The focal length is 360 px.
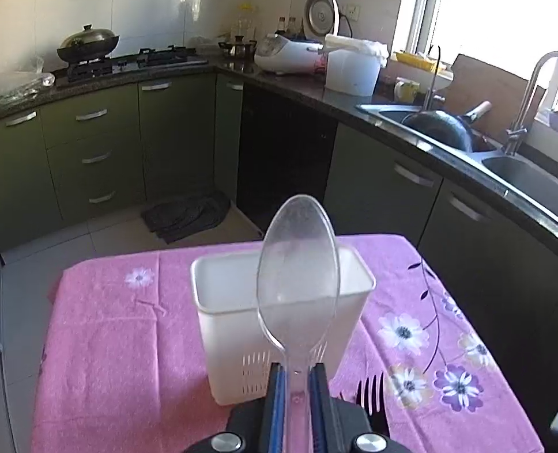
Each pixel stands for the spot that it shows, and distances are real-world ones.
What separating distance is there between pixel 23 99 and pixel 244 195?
1.196m

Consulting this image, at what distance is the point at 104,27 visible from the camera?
162.3 centimetres

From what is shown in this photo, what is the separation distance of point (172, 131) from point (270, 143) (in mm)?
583

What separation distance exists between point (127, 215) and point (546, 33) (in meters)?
2.191

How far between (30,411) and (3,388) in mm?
177

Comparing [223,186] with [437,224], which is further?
[223,186]

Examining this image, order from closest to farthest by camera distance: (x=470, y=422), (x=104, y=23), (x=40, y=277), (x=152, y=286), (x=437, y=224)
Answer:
(x=470, y=422) < (x=152, y=286) < (x=437, y=224) < (x=40, y=277) < (x=104, y=23)

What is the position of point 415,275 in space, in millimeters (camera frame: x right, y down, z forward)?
(222, 75, 545)

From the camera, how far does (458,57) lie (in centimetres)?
119.5

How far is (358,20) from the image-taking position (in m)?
1.525

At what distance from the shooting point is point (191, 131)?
1772 mm

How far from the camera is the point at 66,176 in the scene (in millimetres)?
1486

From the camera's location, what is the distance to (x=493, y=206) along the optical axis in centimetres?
69.9

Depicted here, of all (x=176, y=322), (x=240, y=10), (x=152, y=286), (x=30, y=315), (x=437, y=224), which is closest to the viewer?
(x=176, y=322)

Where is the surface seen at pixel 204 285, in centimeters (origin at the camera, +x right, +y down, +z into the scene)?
(-6.1, 4.7, 28.3)

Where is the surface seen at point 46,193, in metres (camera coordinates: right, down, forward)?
(-1.122, -0.211, 1.459)

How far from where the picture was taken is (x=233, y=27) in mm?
2005

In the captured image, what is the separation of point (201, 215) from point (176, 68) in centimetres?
79.9

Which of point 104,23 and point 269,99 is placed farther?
point 104,23

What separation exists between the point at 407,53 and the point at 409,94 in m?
0.257

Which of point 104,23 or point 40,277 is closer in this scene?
point 40,277

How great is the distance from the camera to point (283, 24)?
1.777 m

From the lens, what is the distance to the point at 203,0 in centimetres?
187.2
